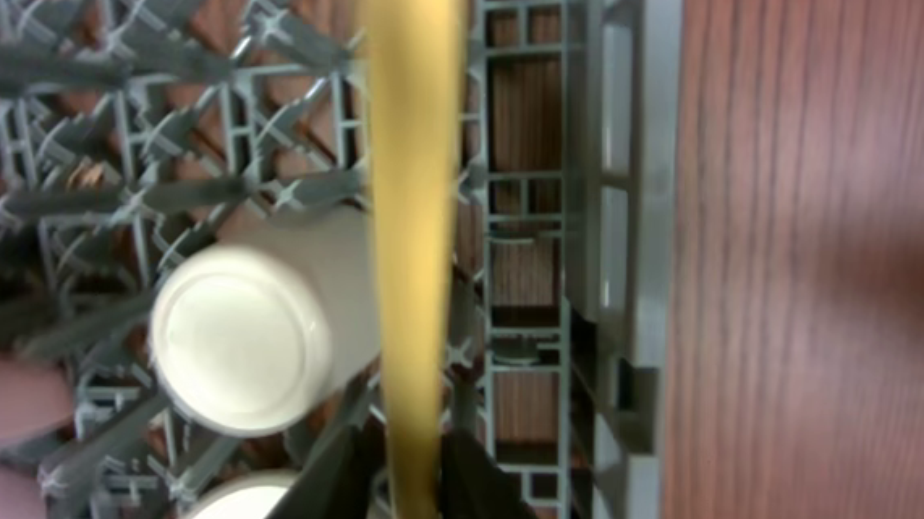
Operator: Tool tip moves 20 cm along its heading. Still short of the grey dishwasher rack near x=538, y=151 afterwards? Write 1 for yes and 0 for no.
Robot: 0
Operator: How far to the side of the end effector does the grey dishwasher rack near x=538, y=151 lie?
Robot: Right by 0.061 m
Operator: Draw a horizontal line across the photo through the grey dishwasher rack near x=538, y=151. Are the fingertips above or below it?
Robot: Below
